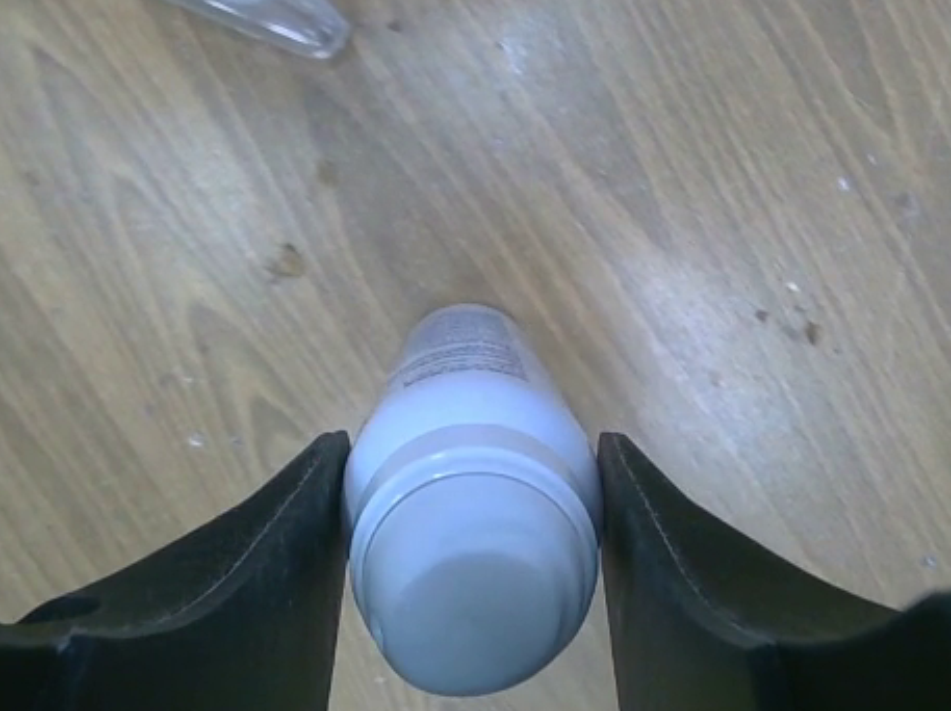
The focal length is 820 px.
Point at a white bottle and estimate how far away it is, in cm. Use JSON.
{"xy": [473, 570], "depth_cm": 10.1}
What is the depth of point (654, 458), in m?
0.25
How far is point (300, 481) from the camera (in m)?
0.12
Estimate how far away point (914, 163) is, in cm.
23.9
